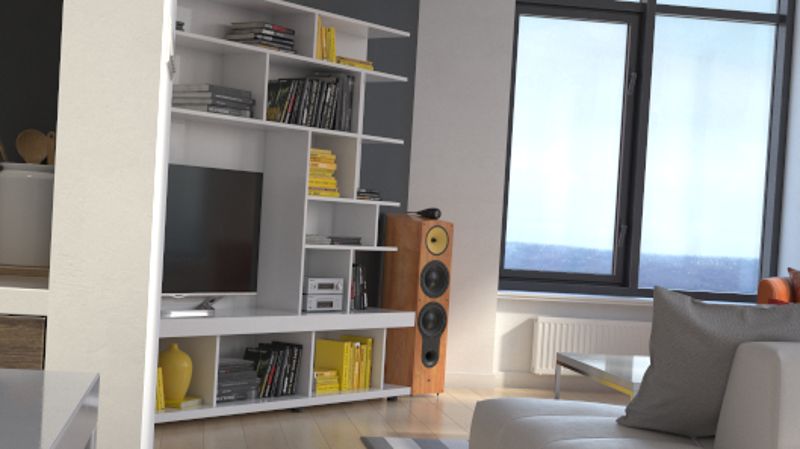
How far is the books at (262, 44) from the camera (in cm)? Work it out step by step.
Opposite edges: (229, 41), (296, 50)
Physical span ≈ 33.8 cm
Apparent span = √((296 − 229)² + (50 − 41)²) = 68 px
Focal length ≈ 1340 px
Depth = focal length × physical span ÷ apparent span = 1340 × 33.8 ÷ 68 = 666.1 cm
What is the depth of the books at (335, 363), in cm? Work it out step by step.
Opposite edges: (340, 339), (340, 390)
Physical span ≈ 27.7 cm
Apparent span = 390 − 339 = 51 px
Depth = focal length × physical span ÷ apparent span = 1340 × 27.7 ÷ 51 = 727.8 cm
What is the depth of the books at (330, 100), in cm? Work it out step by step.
Opposite edges: (337, 75), (337, 130)
Physical span ≈ 29.6 cm
Apparent span = 130 − 75 = 55 px
Depth = focal length × physical span ÷ apparent span = 1340 × 29.6 ÷ 55 = 721.2 cm
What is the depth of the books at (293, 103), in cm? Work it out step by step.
Opposite edges: (296, 78), (293, 123)
Physical span ≈ 23.7 cm
Apparent span = √((296 − 293)² + (123 − 78)²) = 45 px
Depth = focal length × physical span ÷ apparent span = 1340 × 23.7 ÷ 45 = 705.7 cm
